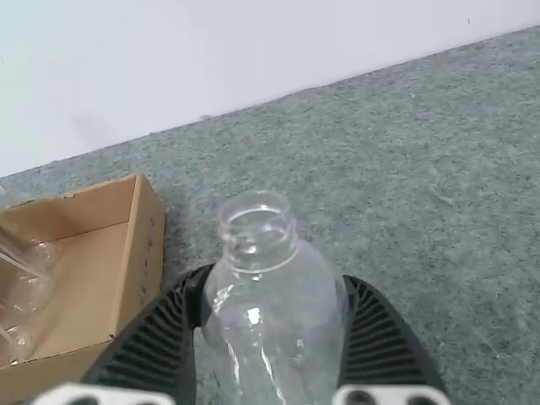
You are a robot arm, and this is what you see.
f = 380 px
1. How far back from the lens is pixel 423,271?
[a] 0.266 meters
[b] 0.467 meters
[a] 0.266 meters
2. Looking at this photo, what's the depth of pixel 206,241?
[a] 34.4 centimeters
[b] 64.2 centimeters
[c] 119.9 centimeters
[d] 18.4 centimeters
[a] 34.4 centimeters
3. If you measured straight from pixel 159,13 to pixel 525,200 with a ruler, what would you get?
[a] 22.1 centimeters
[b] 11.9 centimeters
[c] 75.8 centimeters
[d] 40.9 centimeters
[d] 40.9 centimeters
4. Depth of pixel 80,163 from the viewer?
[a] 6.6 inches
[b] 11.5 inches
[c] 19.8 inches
[c] 19.8 inches
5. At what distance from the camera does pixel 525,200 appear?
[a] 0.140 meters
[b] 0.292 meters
[b] 0.292 meters
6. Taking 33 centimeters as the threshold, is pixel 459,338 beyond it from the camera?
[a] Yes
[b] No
[b] No
